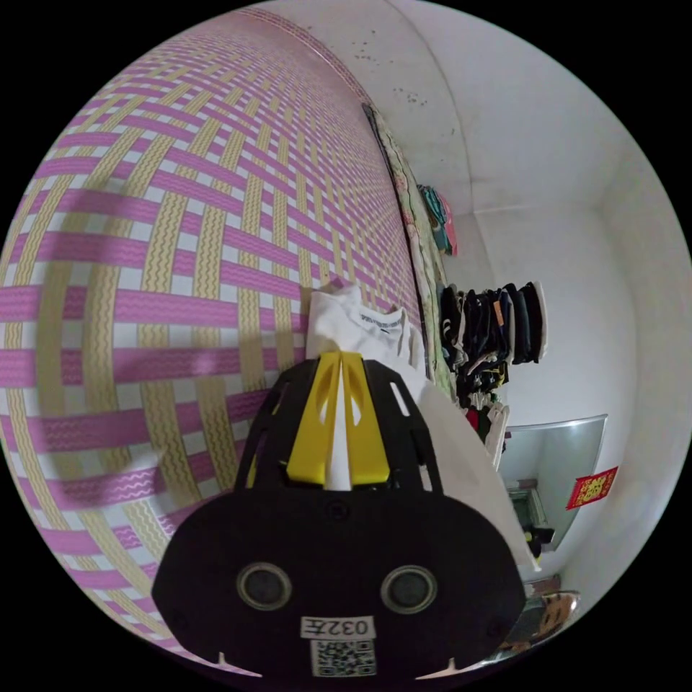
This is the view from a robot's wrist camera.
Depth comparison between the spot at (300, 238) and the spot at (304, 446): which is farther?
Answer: The spot at (300, 238), by depth.
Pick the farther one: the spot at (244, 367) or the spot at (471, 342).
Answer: The farther one is the spot at (471, 342).
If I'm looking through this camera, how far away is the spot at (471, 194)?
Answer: Close to 1428 millimetres.
